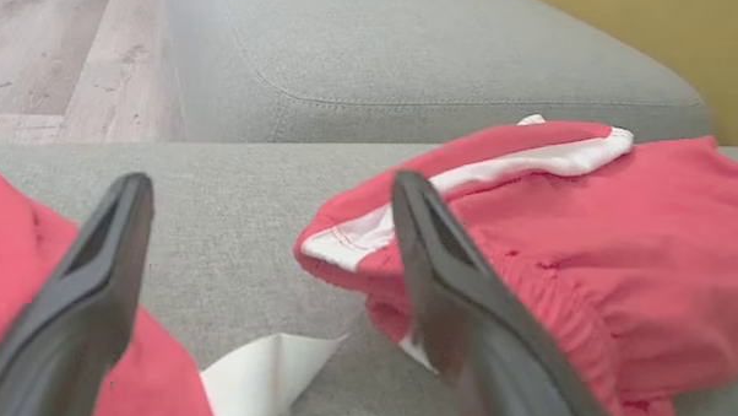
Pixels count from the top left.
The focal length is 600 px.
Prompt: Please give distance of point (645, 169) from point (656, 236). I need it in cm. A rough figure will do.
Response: Estimated: 13 cm.

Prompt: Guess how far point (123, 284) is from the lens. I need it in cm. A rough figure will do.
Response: 8 cm.

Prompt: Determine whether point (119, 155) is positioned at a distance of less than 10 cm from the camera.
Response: no

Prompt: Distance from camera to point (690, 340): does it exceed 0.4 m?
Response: no

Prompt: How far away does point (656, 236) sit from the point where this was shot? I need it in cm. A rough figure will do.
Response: Close to 26 cm.

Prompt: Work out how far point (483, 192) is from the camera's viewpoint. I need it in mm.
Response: Point (483, 192) sits about 254 mm away.

